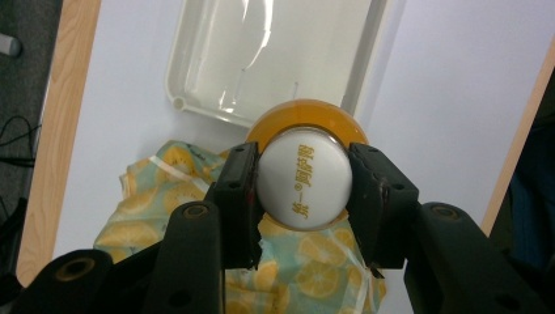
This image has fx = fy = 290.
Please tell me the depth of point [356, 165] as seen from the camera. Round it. It's 9 cm away.
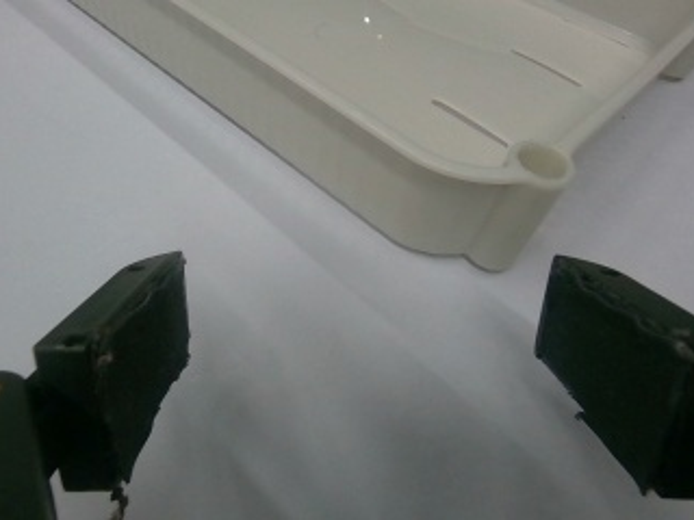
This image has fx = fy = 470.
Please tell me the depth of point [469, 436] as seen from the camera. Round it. It's 12 cm away.
